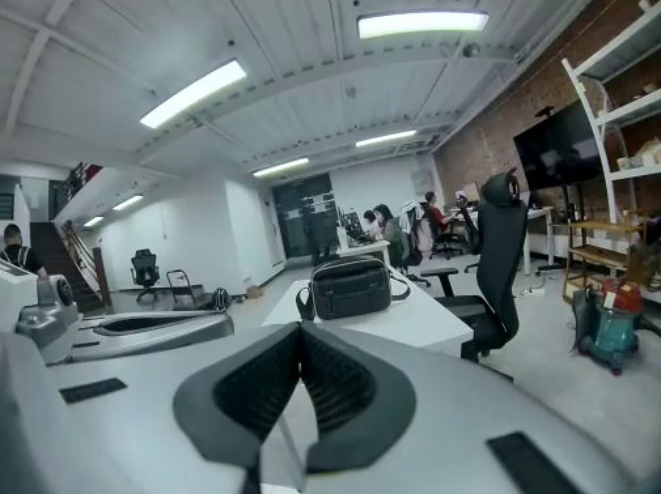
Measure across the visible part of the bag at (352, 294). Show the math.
Real span: about 18.3 cm
Endpoints: (347, 258), (356, 315)
Apparent span = sqrt((356 - 347)^2 + (315 - 258)^2) = 58 px
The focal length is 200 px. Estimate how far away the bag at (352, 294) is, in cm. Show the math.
Depth = focal length * real span / apparent span = 200 * 18.3 / 58 = 63.1 cm
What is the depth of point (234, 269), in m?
3.580
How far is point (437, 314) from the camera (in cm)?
47.3
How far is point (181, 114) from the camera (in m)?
2.143
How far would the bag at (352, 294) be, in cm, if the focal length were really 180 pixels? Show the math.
Depth = focal length * real span / apparent span = 180 * 18.3 / 58 = 56.8 cm
